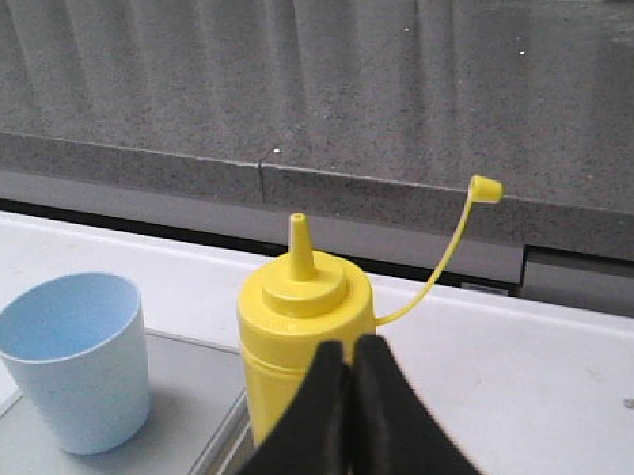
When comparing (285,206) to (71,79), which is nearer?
(285,206)

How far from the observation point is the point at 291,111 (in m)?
0.659

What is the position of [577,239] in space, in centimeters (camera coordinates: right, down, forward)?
(19.2, 0.2, 48.7)

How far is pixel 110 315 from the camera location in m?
0.403

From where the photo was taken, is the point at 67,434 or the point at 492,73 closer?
the point at 67,434

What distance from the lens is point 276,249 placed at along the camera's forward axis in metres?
0.625

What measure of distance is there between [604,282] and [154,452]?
352 mm

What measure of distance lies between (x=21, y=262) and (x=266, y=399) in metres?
0.422

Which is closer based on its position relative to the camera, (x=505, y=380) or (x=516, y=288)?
(x=505, y=380)

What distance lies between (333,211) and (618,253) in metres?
0.222

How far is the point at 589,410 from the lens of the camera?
17.37 inches

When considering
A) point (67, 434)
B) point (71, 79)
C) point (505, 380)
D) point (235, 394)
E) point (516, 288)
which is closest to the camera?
point (67, 434)

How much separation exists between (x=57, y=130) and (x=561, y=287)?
1.571ft

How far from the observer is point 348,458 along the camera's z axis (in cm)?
9.1

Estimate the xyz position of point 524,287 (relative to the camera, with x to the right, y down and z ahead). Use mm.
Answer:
(172, 41, 548)

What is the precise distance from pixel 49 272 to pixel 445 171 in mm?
366

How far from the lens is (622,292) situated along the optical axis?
0.517 meters

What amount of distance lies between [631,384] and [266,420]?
0.281 metres

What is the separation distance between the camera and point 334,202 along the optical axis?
21.76 inches

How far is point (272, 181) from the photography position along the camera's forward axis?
1.851 feet

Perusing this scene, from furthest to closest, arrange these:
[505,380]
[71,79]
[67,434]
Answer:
[71,79]
[505,380]
[67,434]

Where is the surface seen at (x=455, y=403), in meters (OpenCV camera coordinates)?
(0.094, 0.112, 0.455)

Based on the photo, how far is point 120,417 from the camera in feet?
1.256
